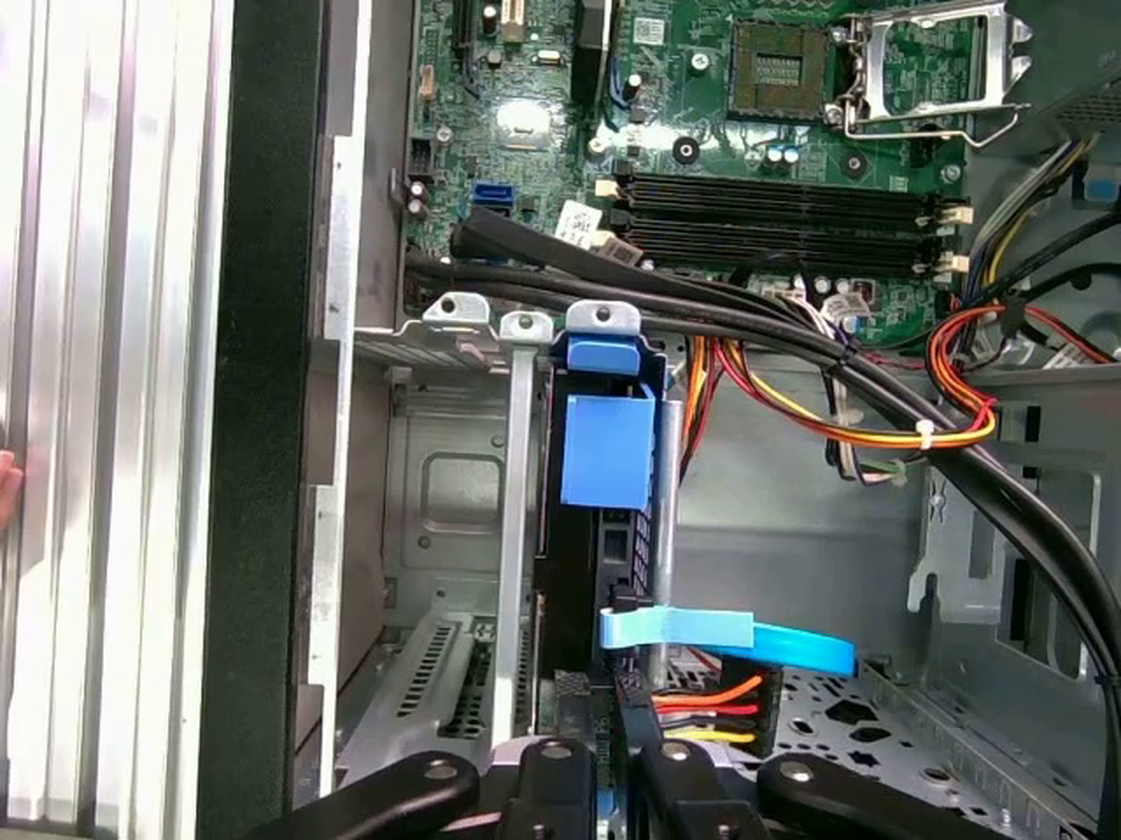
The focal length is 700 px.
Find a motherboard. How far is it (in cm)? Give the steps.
Position in the image: (655, 132)
Edges: (411, 149), (962, 176)
Span in pixels = sqrt((962 - 411)^2 + (176 - 149)^2) = 552 px
Physical span ≈ 24.2 cm
Distance = focal length * physical span / span in pixels = 700 * 24.2 / 552 = 30.7 cm
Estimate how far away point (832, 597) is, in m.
0.326
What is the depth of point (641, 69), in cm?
30.1
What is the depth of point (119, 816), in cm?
31.8
